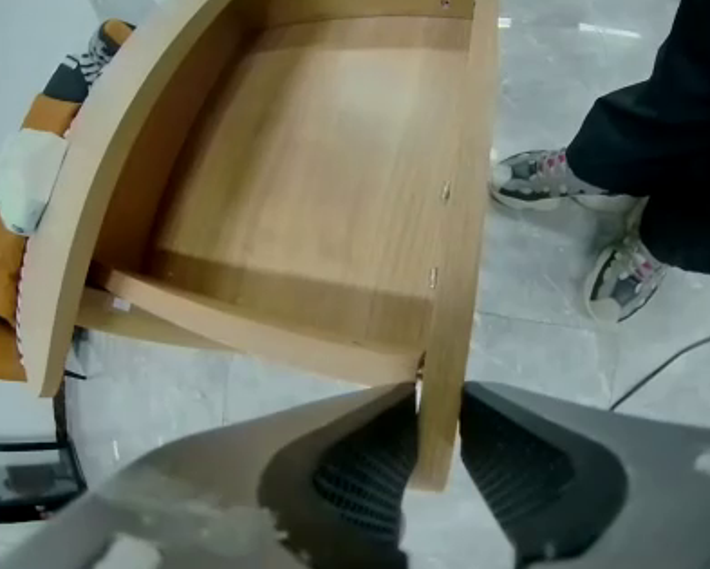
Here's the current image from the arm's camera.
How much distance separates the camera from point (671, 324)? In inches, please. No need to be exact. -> ~11 inches
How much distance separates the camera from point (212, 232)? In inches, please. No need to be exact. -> ~8 inches
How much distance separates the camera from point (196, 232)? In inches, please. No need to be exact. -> ~9 inches
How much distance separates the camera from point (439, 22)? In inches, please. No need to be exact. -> ~7 inches
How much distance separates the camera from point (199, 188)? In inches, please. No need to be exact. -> ~9 inches
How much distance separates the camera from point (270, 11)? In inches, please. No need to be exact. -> ~9 inches
